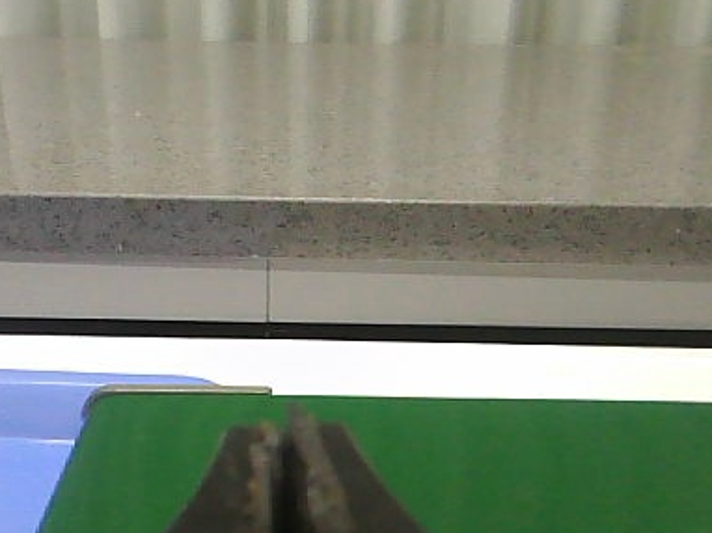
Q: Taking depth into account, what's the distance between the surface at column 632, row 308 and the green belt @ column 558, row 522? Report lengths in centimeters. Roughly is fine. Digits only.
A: 31
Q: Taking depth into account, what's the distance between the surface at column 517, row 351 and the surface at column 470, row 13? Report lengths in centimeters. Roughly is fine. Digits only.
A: 59
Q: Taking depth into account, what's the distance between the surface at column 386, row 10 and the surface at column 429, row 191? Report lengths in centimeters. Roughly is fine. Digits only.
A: 55
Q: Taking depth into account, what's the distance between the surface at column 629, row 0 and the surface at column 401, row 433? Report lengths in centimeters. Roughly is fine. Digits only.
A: 85
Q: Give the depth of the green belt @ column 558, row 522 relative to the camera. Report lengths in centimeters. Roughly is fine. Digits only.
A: 32
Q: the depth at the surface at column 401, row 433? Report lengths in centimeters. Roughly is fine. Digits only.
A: 36
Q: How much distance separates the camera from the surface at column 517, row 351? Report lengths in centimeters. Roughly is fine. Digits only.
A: 58
